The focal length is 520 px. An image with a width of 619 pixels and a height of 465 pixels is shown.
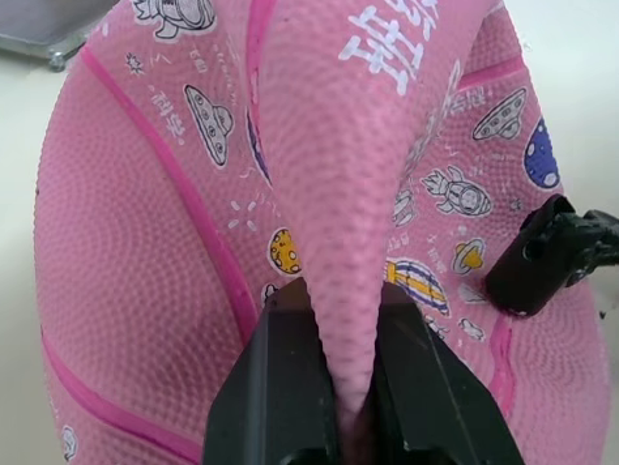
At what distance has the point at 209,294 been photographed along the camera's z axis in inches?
4.15

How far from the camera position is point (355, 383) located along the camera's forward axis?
63 millimetres

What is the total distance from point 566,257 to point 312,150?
3.84 inches

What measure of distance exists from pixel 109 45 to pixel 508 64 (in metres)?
0.104

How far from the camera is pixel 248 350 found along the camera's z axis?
0.068 meters

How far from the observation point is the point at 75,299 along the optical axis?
0.111 m

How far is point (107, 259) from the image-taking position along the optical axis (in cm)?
11.2

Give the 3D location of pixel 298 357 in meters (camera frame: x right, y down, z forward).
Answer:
(-0.001, 0.015, 0.064)

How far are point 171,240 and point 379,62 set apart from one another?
0.062m

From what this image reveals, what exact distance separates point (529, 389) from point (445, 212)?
0.050m

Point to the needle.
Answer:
(545, 263)

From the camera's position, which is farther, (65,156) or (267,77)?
(65,156)

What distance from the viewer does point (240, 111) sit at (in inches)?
4.34

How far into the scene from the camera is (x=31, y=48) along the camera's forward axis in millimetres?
382

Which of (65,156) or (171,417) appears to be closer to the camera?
(171,417)

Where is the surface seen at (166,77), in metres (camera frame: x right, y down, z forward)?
(-0.033, -0.035, 0.117)

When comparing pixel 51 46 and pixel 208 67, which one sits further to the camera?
pixel 51 46

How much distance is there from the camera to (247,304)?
0.338 ft
